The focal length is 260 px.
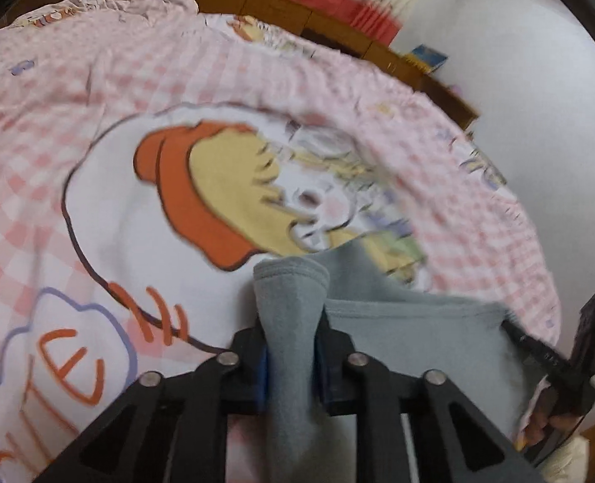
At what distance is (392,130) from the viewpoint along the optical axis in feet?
1.396

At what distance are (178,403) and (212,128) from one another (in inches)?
8.95

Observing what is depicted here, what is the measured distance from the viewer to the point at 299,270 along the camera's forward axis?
0.359 feet

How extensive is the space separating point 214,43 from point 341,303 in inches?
18.92

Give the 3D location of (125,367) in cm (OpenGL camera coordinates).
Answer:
(-6.6, -4.9, -7.3)

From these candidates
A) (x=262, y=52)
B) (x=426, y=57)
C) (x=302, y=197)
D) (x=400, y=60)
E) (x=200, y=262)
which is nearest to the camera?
(x=200, y=262)

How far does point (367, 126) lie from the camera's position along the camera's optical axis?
389 mm

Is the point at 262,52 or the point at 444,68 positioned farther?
the point at 444,68

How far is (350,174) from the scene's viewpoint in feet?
0.861

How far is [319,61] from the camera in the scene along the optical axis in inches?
19.30

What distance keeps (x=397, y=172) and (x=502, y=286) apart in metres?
0.244

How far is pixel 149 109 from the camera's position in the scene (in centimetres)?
21.3

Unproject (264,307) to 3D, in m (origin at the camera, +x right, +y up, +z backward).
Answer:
(-0.013, -0.027, -0.102)

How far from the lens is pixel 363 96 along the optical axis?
465mm

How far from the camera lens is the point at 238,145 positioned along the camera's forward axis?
211mm

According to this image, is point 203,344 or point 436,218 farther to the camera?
point 436,218

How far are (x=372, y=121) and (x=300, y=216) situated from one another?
33.9 cm

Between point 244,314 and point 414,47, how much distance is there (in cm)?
330.0

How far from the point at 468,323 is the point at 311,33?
2276 millimetres

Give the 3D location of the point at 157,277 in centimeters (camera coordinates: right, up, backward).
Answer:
(-6.6, -1.7, -10.6)

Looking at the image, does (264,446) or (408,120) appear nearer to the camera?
(264,446)

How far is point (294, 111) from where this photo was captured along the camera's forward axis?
0.291 m

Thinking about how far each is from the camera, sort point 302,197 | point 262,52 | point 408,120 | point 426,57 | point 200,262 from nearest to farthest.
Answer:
point 200,262 → point 302,197 → point 262,52 → point 408,120 → point 426,57
